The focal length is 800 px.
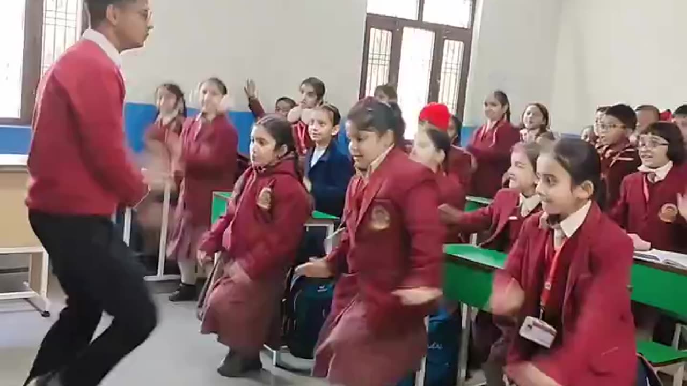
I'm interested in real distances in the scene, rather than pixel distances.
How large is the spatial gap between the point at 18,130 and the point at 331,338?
3388mm

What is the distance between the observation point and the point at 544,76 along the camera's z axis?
26.8 ft

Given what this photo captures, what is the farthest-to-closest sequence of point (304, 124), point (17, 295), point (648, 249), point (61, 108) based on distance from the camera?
point (304, 124)
point (17, 295)
point (648, 249)
point (61, 108)

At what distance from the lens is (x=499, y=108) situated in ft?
20.0

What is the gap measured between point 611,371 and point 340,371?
32.7 inches

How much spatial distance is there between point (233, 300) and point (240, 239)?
260 mm

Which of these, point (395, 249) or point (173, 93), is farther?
point (173, 93)

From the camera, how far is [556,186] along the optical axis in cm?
208

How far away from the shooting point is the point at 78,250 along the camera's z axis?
221 centimetres

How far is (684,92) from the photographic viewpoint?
277 inches

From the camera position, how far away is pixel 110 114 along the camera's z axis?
2.17 m

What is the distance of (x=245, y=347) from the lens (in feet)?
11.3

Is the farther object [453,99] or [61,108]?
[453,99]

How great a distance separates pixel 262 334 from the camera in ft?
11.4

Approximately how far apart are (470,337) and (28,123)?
3.35 metres

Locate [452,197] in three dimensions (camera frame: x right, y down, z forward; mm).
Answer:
(534, 20, 3953)

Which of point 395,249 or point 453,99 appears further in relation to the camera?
point 453,99

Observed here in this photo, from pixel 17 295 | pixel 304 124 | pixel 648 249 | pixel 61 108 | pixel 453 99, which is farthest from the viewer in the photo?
pixel 453 99

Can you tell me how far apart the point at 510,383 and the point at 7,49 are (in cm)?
420

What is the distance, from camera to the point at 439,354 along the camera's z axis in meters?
3.45

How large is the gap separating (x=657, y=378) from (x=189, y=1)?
14.5 ft

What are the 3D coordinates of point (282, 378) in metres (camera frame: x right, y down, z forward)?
(-0.27, 0.83, 3.62)

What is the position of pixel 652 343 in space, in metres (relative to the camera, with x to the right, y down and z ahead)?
(1.15, 0.56, 3.01)
